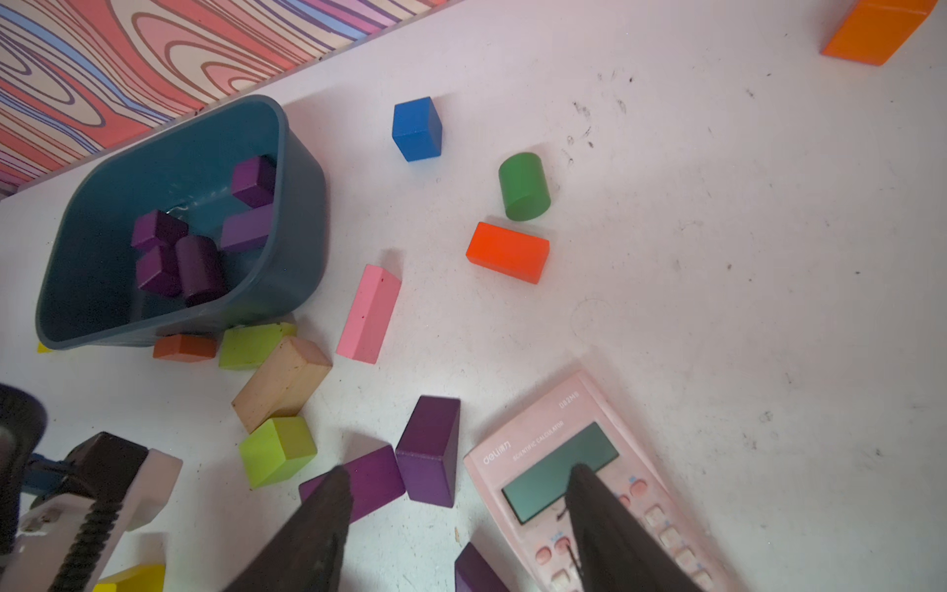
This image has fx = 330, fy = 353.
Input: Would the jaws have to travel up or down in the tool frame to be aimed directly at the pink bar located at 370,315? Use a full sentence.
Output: For pointing at the pink bar located at 370,315, the required vertical shift in the end effector's frame is down.
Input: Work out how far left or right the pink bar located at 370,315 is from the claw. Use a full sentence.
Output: The left-right offset of the pink bar located at 370,315 with respect to the end effector is 6.1 centimeters to the left.
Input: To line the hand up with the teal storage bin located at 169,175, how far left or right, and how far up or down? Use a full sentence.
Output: The end effector points straight at the teal storage bin located at 169,175 after shifting 28.1 centimeters to the left and 4.2 centimeters up.
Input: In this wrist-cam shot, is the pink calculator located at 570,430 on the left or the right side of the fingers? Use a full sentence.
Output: To bring the tool in line with the pink calculator located at 570,430, nudge it right.
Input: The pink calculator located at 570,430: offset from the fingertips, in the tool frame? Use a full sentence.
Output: Measured from the fingertips in gripper coordinates, the pink calculator located at 570,430 lies 5.9 centimeters to the right, 5.1 centimeters down and 6.7 centimeters forward.
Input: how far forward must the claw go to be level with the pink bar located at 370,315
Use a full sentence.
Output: In the pointing direction, the distance still to close between the jaws and the pink bar located at 370,315 is 13.2 centimeters.
